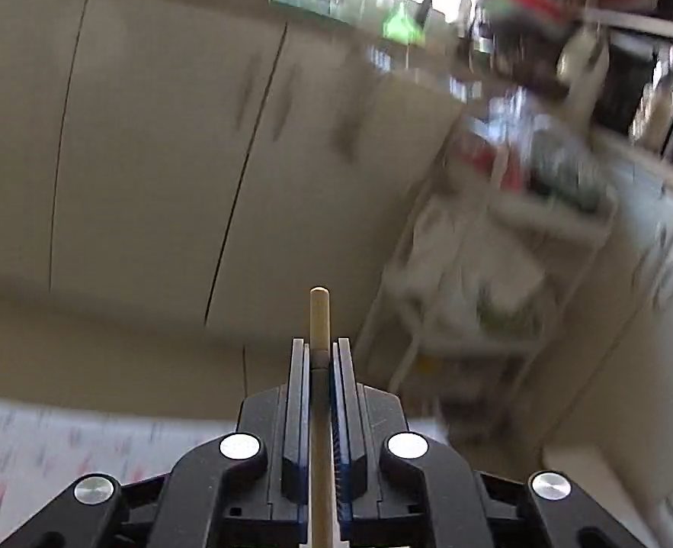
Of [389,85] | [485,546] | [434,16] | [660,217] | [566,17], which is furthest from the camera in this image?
[434,16]

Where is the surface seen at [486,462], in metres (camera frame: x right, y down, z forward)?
(0.367, 0.463, 1.042)

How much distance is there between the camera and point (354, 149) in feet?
2.591

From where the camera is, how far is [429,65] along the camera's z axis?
80.6 centimetres

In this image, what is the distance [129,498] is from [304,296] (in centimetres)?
97.9

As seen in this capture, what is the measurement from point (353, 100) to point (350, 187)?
0.193m

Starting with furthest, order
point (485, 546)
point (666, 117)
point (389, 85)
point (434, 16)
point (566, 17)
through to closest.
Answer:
point (434, 16) → point (566, 17) → point (666, 117) → point (389, 85) → point (485, 546)

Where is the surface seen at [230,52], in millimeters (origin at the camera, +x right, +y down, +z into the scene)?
(-186, -390, 751)

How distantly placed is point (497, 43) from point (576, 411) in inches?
32.13

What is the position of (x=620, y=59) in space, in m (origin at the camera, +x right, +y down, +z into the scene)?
(0.820, -0.583, 1.055)

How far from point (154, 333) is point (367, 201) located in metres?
0.580

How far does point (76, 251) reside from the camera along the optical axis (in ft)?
2.936

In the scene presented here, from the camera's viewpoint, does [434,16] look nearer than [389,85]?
No

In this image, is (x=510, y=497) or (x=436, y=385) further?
(x=436, y=385)

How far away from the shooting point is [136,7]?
66.9cm

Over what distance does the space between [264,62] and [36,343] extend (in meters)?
0.760

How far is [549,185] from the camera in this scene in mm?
764

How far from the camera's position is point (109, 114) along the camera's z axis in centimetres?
76.3

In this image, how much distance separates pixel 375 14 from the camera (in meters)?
1.165

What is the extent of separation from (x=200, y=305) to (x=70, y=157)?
433 millimetres

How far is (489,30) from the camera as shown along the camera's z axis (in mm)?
886

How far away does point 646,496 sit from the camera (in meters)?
0.675

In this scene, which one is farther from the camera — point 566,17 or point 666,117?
point 566,17
